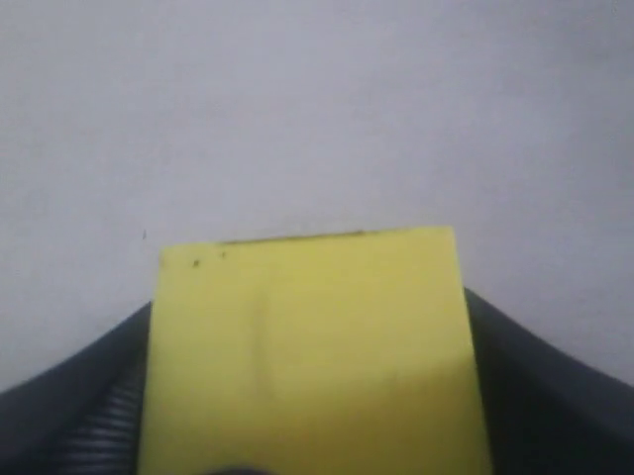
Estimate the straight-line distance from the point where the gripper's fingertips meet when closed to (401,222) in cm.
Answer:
9.8

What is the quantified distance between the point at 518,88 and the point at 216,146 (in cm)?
14.5

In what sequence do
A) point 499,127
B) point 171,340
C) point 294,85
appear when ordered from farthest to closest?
1. point 294,85
2. point 499,127
3. point 171,340

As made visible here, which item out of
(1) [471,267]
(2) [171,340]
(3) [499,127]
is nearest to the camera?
(2) [171,340]

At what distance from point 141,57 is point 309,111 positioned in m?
0.107

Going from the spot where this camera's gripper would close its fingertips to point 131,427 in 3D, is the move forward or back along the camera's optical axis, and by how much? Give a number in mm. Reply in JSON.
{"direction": "back", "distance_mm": 28}

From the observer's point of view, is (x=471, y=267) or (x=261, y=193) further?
(x=261, y=193)

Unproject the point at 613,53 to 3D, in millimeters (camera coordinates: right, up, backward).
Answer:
(138, 75, -228)

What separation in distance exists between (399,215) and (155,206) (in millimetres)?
113

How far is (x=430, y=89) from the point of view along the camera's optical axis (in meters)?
0.234

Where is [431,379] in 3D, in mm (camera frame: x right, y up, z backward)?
(24, -34, -102)

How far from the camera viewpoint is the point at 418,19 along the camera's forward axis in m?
0.256

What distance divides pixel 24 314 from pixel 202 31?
172 millimetres

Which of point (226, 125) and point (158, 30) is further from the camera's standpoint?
point (158, 30)

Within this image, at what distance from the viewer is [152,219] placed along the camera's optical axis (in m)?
0.227

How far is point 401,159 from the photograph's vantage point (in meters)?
0.220

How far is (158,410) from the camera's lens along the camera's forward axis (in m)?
0.098

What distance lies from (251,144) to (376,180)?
2.54 inches

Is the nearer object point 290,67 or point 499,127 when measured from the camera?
point 499,127

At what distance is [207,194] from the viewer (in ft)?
0.747

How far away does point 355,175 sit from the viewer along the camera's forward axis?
0.220m

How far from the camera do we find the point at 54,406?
0.249ft

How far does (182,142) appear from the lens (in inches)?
9.60

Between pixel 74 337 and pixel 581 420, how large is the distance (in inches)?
7.75

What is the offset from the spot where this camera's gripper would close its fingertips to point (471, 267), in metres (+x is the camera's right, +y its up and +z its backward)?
(0.060, 0.011, -0.073)

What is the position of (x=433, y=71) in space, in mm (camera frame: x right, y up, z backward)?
(58, 70, -239)

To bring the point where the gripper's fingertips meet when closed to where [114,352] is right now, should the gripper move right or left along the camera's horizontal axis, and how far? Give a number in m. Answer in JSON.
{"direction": "left", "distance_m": 0.040}
